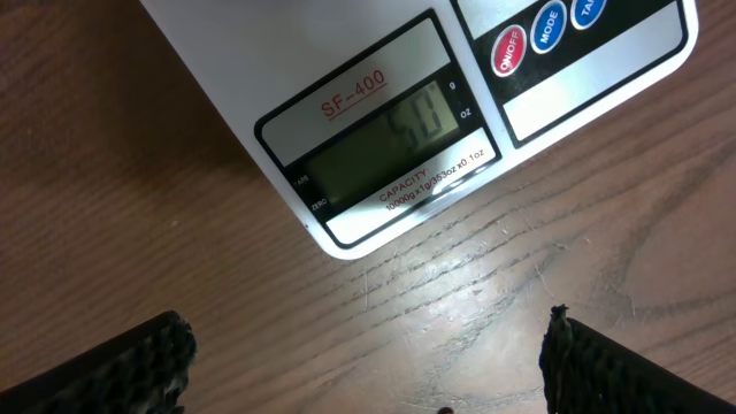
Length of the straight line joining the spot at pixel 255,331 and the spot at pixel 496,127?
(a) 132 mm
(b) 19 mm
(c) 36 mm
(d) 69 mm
(a) 132 mm
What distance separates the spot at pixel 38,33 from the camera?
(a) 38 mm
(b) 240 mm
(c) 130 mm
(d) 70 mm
(c) 130 mm
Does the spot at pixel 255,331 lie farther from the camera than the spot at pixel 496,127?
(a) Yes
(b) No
(a) Yes
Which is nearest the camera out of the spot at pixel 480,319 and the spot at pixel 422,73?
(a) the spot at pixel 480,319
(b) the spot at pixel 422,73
(b) the spot at pixel 422,73
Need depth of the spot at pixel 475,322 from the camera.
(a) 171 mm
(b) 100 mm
(a) 171 mm
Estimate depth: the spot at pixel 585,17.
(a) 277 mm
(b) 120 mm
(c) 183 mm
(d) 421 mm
(b) 120 mm
